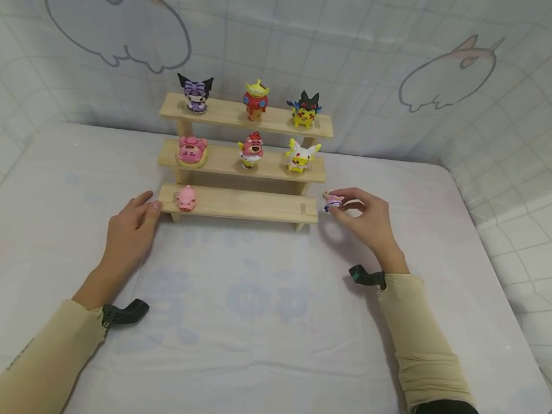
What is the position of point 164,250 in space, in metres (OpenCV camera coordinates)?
(-0.201, 0.088, 0.486)

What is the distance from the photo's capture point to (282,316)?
1.497 feet

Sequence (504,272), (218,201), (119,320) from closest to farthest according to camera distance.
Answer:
(119,320)
(218,201)
(504,272)

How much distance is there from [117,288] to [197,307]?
126mm

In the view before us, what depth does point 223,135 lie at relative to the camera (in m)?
0.633

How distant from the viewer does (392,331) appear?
0.431 meters

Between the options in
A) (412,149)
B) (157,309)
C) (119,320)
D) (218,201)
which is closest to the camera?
(119,320)

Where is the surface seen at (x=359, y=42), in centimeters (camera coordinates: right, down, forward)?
(13.9, -30.4, 44.2)

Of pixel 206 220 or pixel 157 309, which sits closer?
pixel 157 309

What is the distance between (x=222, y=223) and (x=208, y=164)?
0.426 feet

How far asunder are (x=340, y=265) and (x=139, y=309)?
355 millimetres

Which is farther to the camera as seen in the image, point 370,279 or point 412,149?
point 412,149

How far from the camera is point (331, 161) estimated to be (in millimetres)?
698

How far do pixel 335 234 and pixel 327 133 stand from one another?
0.229 meters

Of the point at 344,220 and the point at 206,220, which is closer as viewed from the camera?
the point at 344,220

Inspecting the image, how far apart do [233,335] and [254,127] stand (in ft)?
1.259

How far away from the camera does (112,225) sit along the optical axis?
1.437 feet

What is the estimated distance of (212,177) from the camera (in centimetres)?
57.4

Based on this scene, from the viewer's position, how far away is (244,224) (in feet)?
1.761

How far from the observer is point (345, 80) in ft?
1.671

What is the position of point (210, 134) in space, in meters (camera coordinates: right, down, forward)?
(-0.154, -0.188, 0.633)

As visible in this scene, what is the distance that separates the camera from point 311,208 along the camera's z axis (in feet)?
1.736

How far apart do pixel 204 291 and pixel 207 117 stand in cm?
32.8
